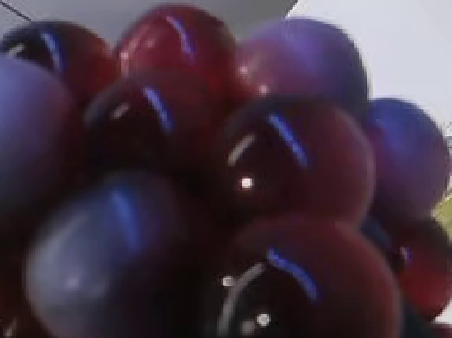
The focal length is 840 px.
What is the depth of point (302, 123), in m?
0.10
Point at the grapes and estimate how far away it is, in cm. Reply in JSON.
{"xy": [161, 192], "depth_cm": 9.4}
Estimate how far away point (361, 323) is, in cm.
8.3
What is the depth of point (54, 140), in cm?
9.6
